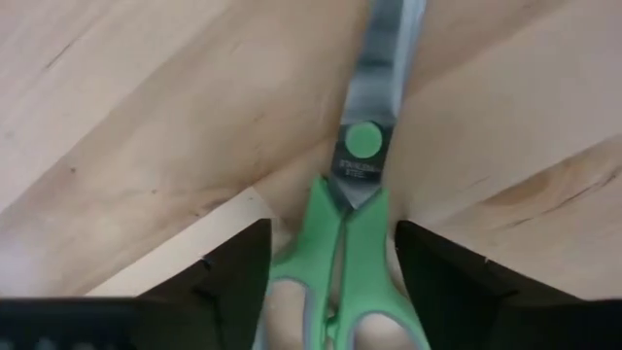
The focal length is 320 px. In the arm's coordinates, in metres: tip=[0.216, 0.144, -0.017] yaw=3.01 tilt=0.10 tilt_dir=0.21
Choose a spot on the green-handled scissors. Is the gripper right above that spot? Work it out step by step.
Green-handled scissors: pixel (348, 203)
Going straight down, the gripper lands at: (338, 229)
Gap right in the picture ~ 0.003 m
Gap up in the picture ~ 0.016 m
Picture right, in the arm's axes = (cos(yaw), sin(yaw)) = (cos(3.01), sin(3.01)) = (-0.991, 0.131)
Picture up, in the arm's axes = (-sin(yaw), cos(yaw)) = (-0.131, -0.991)
Move = gap right * picture right + gap up * picture up = 0.003 * (-0.991, 0.131) + 0.016 * (-0.131, -0.991) = (-0.005, -0.015) m
Goal = tip + move = (0.216, 0.144) + (-0.005, -0.015) = (0.211, 0.129) m
Length of the move = sqrt((-0.005)**2 + (-0.015)**2) = 0.016 m
Lined up (within 0.02 m)? 0.016 < 0.02, so yes
